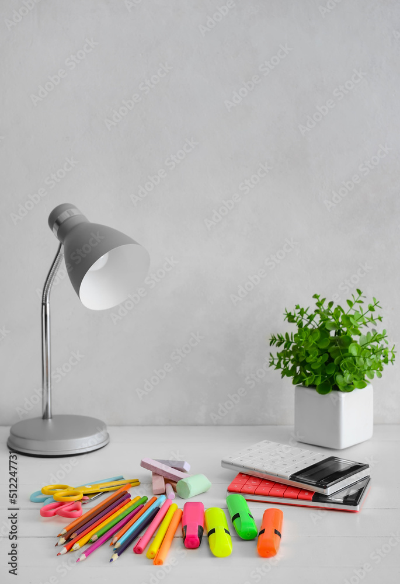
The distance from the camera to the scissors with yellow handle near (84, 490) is 947 millimetres.
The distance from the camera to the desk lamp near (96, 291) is 1073 millimetres.
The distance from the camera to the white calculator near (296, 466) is 993 millimetres.
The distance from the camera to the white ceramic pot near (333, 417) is 1136 millimetres.
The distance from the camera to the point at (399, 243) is 1295 millimetres.
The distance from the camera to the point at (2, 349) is 1270 millimetres.
